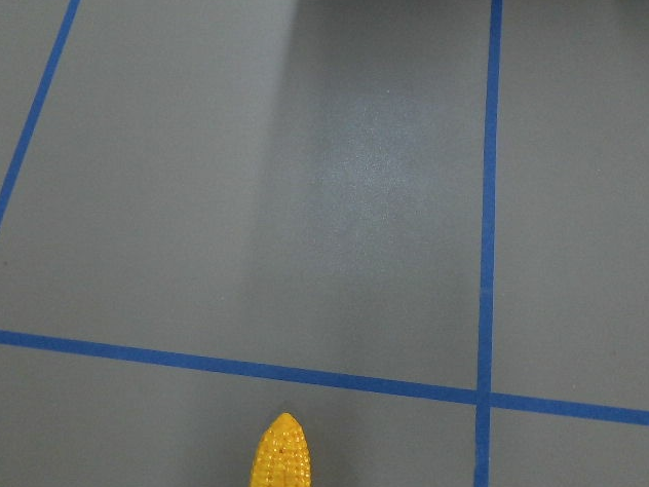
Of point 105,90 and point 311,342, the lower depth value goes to point 311,342.
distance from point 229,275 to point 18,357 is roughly 168 mm
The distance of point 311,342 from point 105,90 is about 289 mm.
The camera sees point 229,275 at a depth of 371 mm.
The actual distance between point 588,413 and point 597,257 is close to 117 mm.
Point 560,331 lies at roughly 353 mm from the camera.
